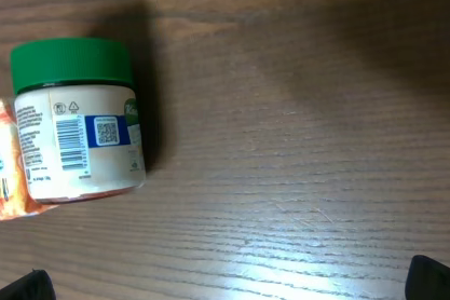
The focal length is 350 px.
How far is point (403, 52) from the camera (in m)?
0.175
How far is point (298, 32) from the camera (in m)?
0.192
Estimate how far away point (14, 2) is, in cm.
26.1
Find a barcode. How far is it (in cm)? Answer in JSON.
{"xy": [69, 125], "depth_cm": 17.7}
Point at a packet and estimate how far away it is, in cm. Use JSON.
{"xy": [16, 205], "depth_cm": 21.1}
